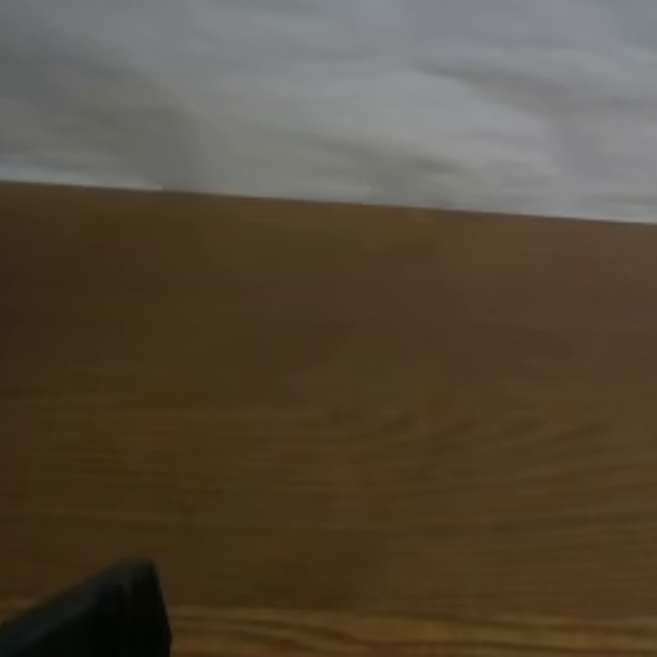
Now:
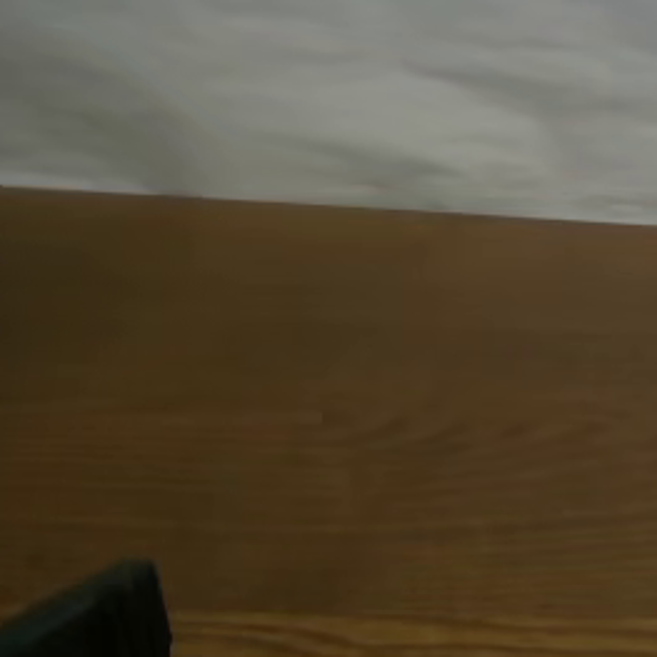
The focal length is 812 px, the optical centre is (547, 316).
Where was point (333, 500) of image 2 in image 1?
[338, 497]
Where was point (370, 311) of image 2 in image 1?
[376, 308]
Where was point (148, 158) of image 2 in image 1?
[154, 154]
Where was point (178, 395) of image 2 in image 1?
[184, 391]
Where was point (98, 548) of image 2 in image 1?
[104, 543]
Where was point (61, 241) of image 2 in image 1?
[67, 236]
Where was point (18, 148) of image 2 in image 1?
[25, 144]
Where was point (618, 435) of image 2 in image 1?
[623, 434]
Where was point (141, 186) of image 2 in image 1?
[146, 182]
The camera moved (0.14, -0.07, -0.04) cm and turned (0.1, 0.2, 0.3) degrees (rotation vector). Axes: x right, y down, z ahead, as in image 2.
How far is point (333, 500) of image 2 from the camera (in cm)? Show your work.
Match in image 1: (338, 497)
Lens distortion: small
Without the rotation = (338, 497) rotated by (-0.1, -0.2, -0.3) degrees = (336, 500)
Shift in x = 336 − 333 = 3 px, too small to triangulate
Estimated depth ≈ 36.0 cm
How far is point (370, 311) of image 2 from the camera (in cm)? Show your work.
Match in image 1: (376, 308)
Lens distortion: small
Without the rotation = (376, 308) rotated by (-0.1, -0.2, -0.3) degrees = (373, 310)
Shift in x = 373 − 370 = 3 px, too small to triangulate
Estimated depth ≈ 50.5 cm
